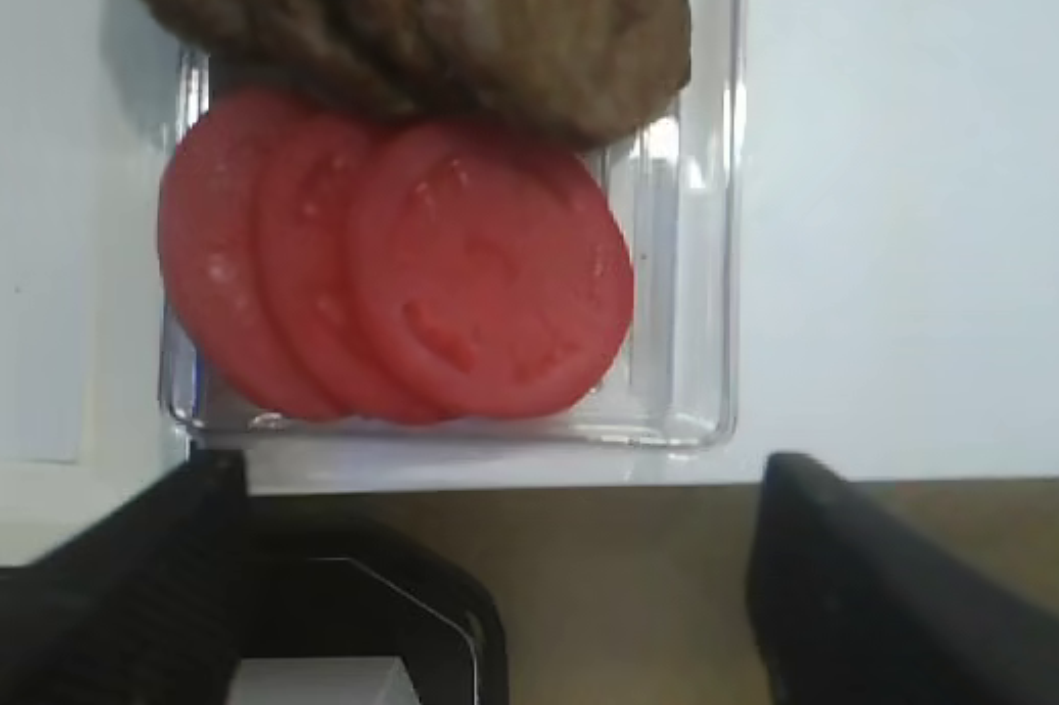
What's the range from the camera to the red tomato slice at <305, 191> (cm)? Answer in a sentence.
That's 23.1 centimetres.
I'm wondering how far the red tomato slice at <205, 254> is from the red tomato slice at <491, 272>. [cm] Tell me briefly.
Roughly 7.0 centimetres in a straight line.
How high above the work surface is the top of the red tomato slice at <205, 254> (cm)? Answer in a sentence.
Its top is 6.3 centimetres up.
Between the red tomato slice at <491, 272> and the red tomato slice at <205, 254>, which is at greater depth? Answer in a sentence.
The more distant is the red tomato slice at <491, 272>.
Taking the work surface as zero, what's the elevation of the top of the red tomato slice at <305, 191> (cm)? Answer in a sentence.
Its top is 5.6 centimetres up.
